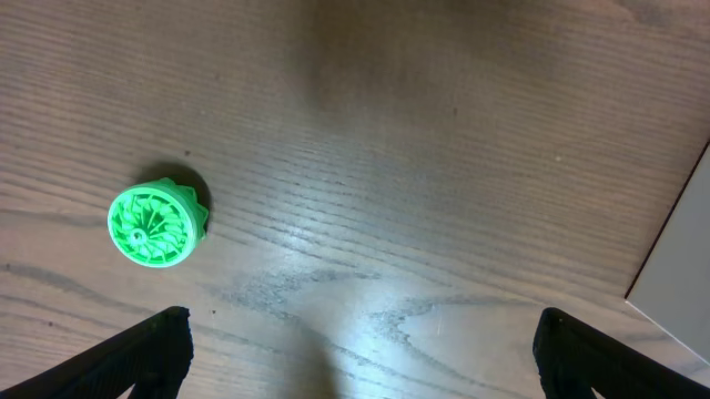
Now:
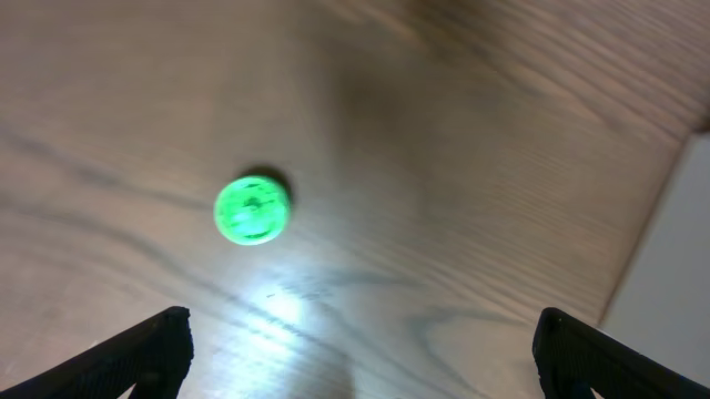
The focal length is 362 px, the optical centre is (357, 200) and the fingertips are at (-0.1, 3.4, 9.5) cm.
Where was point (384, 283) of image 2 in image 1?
[346, 280]
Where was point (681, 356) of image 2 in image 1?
out of view
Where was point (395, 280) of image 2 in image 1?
[359, 276]
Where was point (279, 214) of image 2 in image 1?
[186, 227]
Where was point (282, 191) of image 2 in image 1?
[187, 195]
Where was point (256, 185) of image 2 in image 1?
[149, 196]
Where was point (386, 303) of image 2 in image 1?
[353, 301]
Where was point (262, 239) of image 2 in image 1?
[175, 259]
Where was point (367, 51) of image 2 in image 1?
out of view
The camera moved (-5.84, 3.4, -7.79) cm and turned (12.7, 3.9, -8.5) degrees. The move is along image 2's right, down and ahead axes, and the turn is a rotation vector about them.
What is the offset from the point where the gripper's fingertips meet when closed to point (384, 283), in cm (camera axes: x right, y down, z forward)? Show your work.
Same point in image 1: (346, 280)
Lens distortion: small
Corrected for the turn = (346, 280) rotated by (-12.7, -3.9, 8.5) degrees = (300, 366)
Shift in x = 300 - 384 = -84 px
Pixels from centre = 300 - 357 = -57 px
Depth = (focal length × move right - pixels from centre × move ahead) / shift = (362 × (-5.84) - (-57) × (-7.79)) / (-84) = (-2114.08 - 444.03) / (-84) = -2558.11 / (-84) = 30.5 cm
Right of the camera = (x - centre x) × depth / focal length = (384 - 357) × 30.5 / 362 = 2.3 cm
Down from the camera = (y - centre y) × depth / focal length = (283 - 200) × 30.5 / 362 = 7.0 cm
Offset = (right, down, depth) - fingertips = (2.3, 7.0, 30.5) - (-0.1, 3.4, 9.5) = (2.4, 3.6, 21.0) cm
If I closed now, would that point be between the fingertips? no
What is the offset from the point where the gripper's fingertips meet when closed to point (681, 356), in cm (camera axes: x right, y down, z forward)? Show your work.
Same point in image 1: out of view, so can't triangulate
Depth by eye ≈ 23.7 cm
Right of the camera ≈ 21.5 cm
Down from the camera ≈ 10.4 cm
Offset = (right, down, depth) - fingertips = (21.5, 10.4, 23.7) - (-0.1, 3.4, 9.5) = (21.6, 7.0, 14.2) cm
If I closed now, would that point be between the fingertips? no
